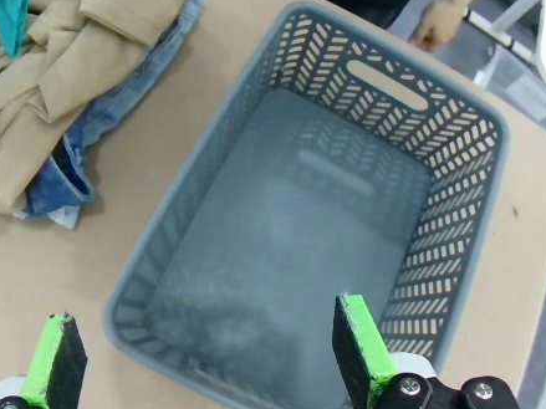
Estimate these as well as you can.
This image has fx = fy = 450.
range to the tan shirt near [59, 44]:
31.2 centimeters.
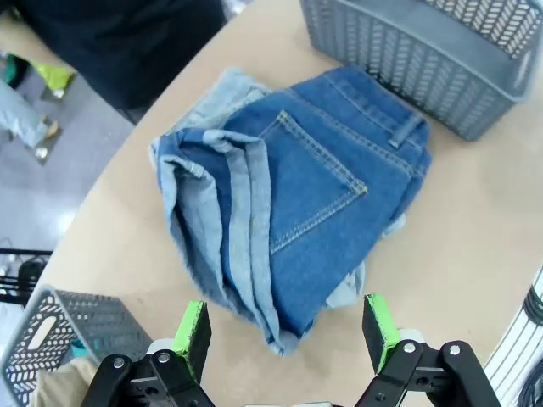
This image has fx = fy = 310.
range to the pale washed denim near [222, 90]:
39.1 centimeters.
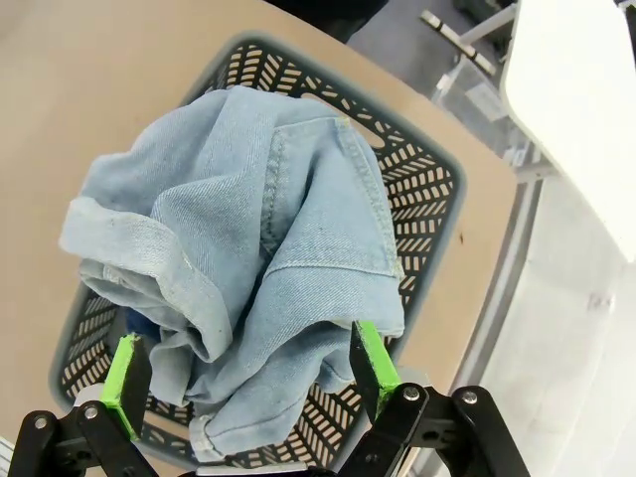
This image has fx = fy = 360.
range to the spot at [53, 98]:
28.5 centimeters.
